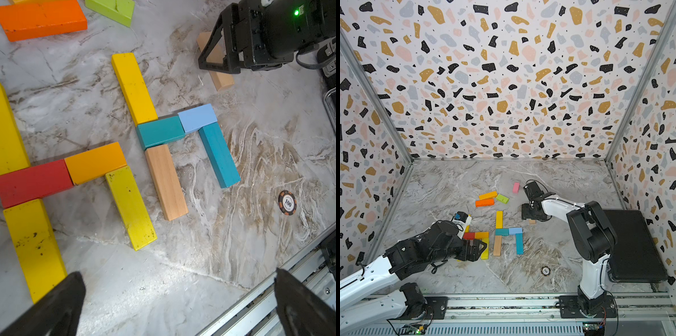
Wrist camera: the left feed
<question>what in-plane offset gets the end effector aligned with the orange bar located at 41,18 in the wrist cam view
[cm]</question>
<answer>Left: 15.8 centimetres / up: 13.6 centimetres</answer>
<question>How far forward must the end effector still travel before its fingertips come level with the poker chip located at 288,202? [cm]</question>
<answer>21.2 centimetres</answer>
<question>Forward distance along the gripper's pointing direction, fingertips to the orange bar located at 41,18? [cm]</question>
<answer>21.2 centimetres</answer>
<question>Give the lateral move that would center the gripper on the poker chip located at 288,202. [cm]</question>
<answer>Right: 18.9 centimetres</answer>
